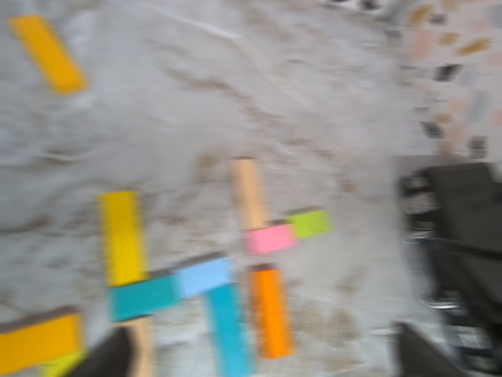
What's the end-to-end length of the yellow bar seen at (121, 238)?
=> 9.0 cm
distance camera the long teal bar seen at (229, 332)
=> 28.4 cm
